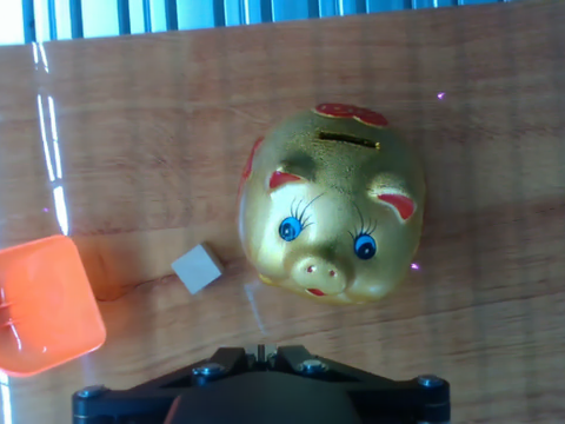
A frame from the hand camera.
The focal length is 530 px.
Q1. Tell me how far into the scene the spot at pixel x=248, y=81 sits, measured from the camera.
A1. 447 millimeters

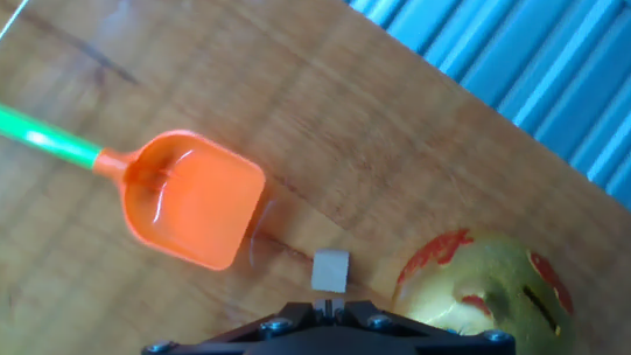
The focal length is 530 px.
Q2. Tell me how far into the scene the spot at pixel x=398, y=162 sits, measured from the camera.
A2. 467 millimeters

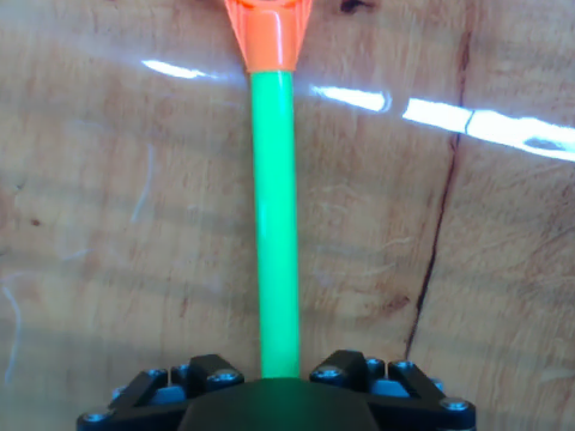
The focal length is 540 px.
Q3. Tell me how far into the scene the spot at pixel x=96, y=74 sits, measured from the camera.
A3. 259 millimeters

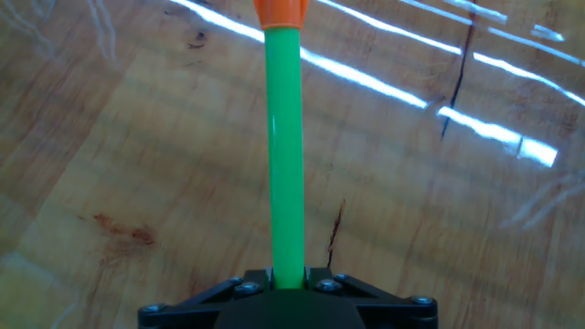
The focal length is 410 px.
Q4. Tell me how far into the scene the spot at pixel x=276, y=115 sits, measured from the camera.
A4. 141 millimeters

